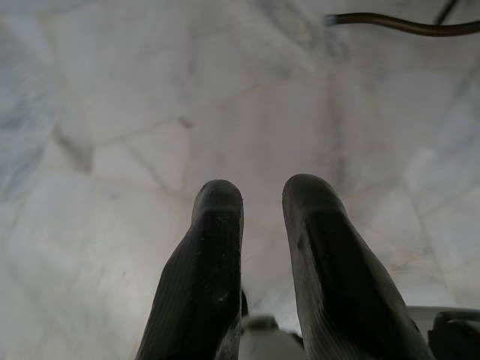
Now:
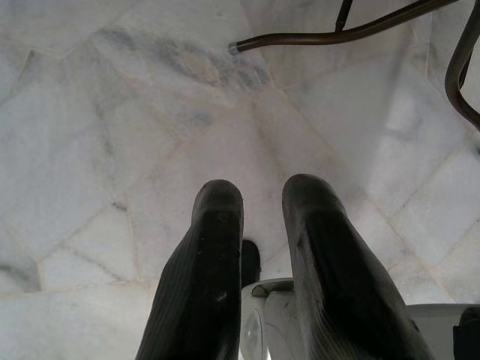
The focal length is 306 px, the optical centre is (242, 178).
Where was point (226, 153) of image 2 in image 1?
[295, 108]
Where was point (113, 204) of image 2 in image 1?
[180, 119]
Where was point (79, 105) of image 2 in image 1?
[178, 23]
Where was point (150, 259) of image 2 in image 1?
[197, 179]
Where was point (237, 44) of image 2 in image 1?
[335, 16]
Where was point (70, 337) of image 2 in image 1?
[102, 225]
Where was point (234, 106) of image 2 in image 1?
[314, 70]
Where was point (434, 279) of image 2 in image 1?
[446, 283]
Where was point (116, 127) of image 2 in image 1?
[204, 52]
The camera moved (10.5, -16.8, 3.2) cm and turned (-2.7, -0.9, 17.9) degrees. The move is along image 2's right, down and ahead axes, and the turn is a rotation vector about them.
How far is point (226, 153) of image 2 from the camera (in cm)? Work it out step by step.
In image 1: (295, 108)
Lens distortion: small
Without the rotation = (295, 108) rotated by (2.7, 0.9, -17.9) degrees = (274, 79)
Shift in y = 79 - 153 = -74 px
Pixels from centre = 79 - 178 = -99 px
Depth = (focal length * move down - pixels from centre * move ahead) / shift = (306 * (-16.8) - (-99) * 3.2) / (-74) = (-5140.8 - (-316.8)) / (-74) = -4824 / (-74) = 65.2 cm
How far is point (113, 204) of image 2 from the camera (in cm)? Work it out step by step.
In image 1: (180, 119)
Lens distortion: small
Without the rotation = (180, 119) rotated by (2.7, 0.9, -17.9) degrees = (167, 126)
Shift in y = 126 - 204 = -78 px
Pixels from centre = 126 - 178 = -52 px
Depth = (focal length * move down - pixels from centre * move ahead) / shift = (306 * (-16.8) - (-52) * 3.2) / (-78) = (-5140.8 - (-166.4)) / (-78) = -4974.4 / (-78) = 63.8 cm
